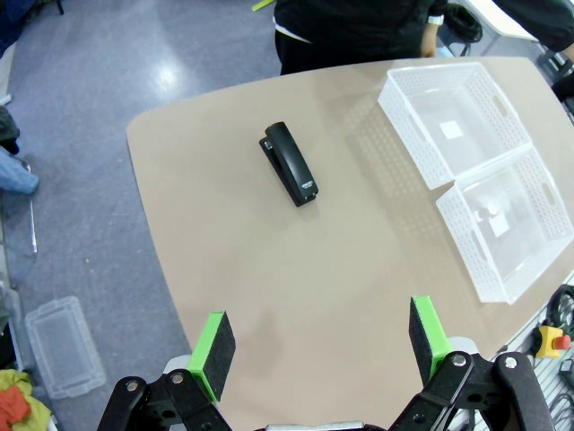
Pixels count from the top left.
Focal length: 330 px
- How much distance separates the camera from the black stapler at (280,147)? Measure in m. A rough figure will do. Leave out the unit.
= 0.44
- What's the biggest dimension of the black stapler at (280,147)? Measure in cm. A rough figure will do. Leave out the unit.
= 12
